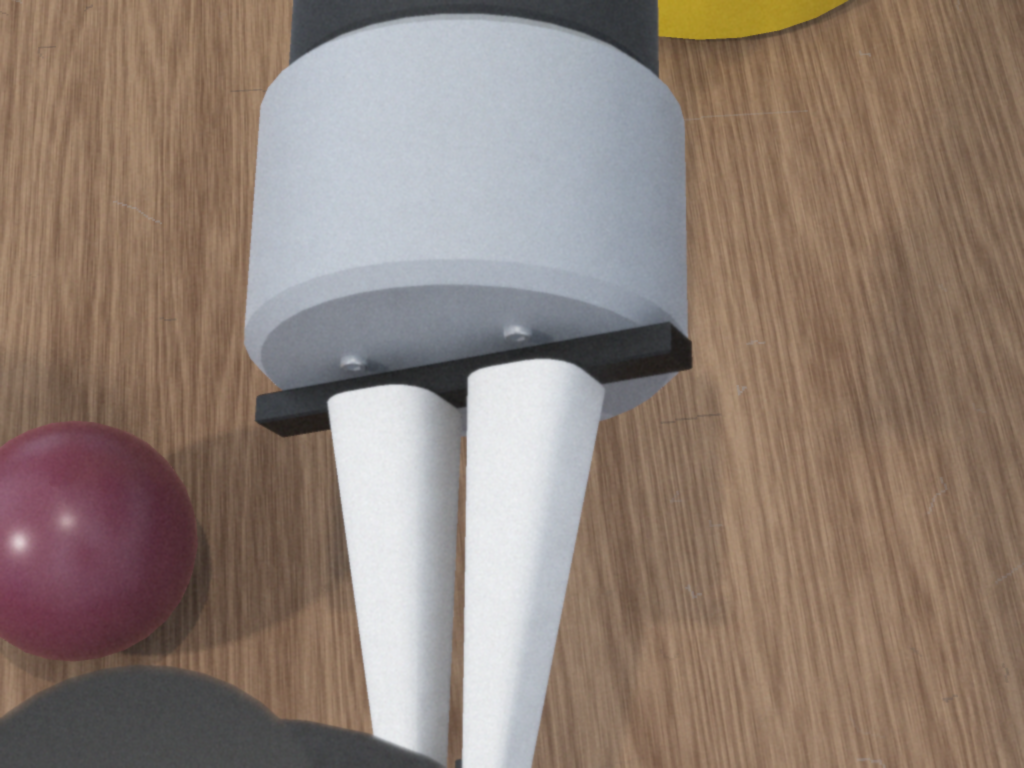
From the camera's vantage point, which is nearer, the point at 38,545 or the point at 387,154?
the point at 387,154

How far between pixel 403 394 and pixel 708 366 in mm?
191

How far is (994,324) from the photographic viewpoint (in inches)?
21.79

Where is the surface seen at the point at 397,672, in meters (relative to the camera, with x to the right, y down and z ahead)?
(-0.020, 0.050, 0.352)

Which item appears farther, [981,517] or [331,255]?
[981,517]

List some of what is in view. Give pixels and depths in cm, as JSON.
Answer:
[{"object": "ball", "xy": [89, 540], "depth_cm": 45.4}]

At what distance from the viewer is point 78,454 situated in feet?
1.52

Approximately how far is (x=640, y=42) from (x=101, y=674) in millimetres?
247

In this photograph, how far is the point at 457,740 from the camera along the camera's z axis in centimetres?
48.6

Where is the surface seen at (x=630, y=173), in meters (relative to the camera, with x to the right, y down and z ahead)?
(0.021, -0.037, 0.359)

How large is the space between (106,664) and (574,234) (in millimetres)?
207

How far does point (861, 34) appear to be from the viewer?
1.999 ft

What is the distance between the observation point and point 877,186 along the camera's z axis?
0.58m

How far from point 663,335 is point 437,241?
4.4cm

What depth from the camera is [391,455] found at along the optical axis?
36.5cm

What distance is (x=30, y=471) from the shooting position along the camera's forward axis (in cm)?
45.9

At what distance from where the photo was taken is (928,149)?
1.923ft

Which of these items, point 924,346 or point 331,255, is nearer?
point 331,255
